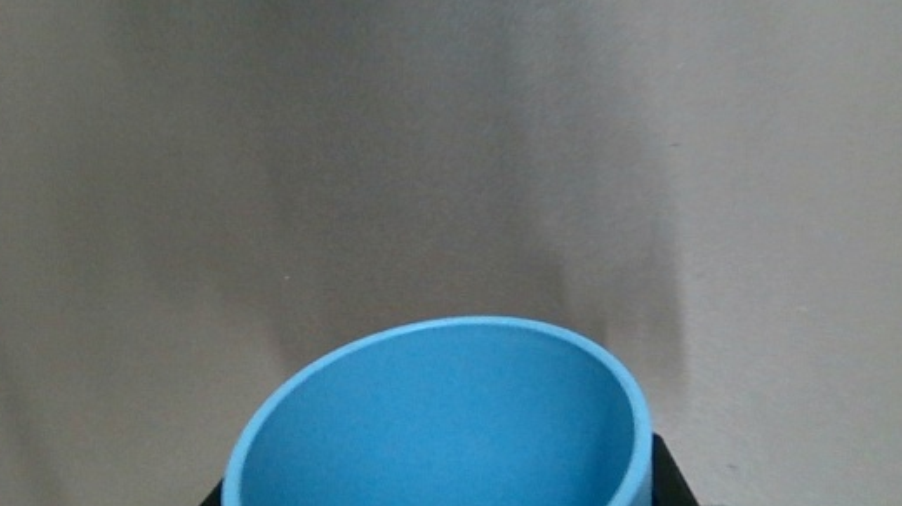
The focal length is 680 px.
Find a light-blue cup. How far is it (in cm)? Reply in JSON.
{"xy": [445, 477], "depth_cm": 15.8}
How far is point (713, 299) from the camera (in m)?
0.179
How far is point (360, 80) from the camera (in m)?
0.183
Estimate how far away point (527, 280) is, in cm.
17.9
